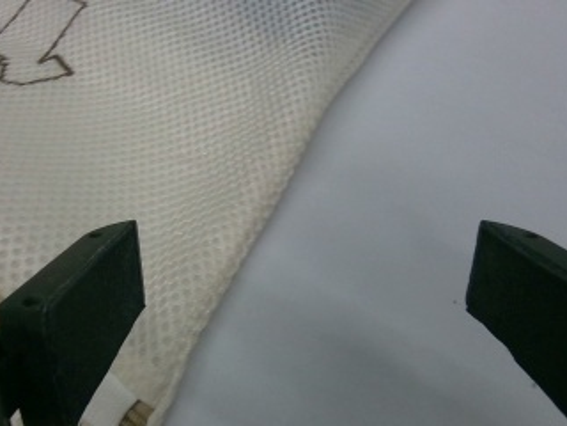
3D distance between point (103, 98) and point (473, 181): 16.7 cm
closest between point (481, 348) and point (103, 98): Point (481, 348)
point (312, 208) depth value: 15.4 cm
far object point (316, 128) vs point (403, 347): Point (316, 128)
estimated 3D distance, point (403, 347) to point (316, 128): 9.5 cm
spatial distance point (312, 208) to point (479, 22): 17.3 cm
